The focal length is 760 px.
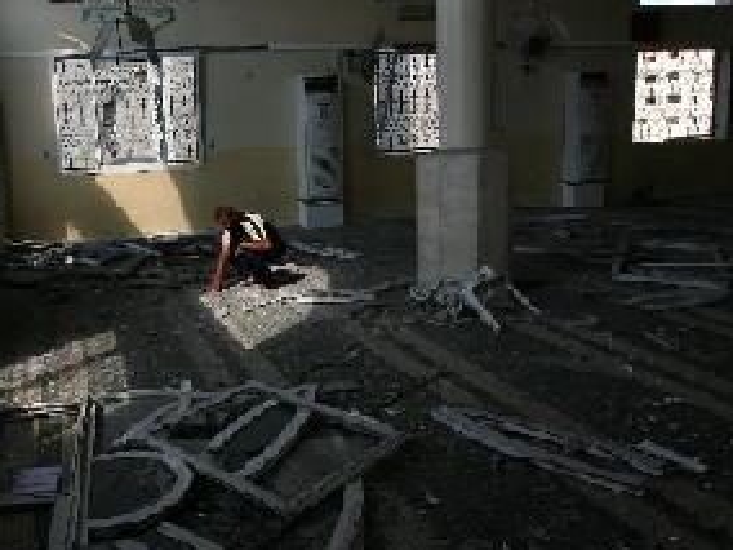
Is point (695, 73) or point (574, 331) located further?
point (695, 73)

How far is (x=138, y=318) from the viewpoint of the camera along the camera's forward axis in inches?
229

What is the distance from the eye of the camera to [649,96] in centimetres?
1392

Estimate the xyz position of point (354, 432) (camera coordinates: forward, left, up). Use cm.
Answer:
(372, 8, -75)

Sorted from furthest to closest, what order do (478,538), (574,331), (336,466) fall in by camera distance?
(574,331), (336,466), (478,538)

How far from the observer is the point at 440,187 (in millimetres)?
6431

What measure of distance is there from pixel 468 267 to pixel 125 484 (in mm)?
3966

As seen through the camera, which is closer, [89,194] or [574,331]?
[574,331]

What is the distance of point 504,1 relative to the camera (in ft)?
41.1

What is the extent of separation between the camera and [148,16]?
9877 mm

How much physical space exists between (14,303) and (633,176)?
10.9m

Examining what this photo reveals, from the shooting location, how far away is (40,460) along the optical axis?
3285mm

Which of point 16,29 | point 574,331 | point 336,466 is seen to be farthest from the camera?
point 16,29

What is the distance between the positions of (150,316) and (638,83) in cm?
1066

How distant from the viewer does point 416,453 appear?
11.5 ft

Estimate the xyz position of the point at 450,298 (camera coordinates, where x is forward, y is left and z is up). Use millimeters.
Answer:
(6079, -608, -172)

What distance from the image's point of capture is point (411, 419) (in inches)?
154

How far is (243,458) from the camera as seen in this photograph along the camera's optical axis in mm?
3393

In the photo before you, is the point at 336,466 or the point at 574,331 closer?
the point at 336,466

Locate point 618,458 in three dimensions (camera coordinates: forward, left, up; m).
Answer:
(3.47, -1.02, -0.77)

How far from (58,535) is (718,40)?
46.5 ft

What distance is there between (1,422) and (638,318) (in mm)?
4406

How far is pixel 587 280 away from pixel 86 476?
523 cm
